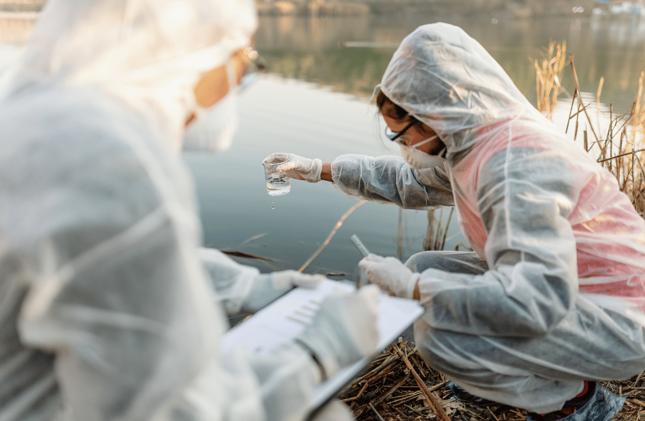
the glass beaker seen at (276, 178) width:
46 millimeters
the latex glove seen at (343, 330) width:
107 millimeters
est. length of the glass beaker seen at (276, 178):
82 millimeters
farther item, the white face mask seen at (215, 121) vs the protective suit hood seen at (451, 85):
The protective suit hood
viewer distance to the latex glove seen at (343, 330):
686 millimeters
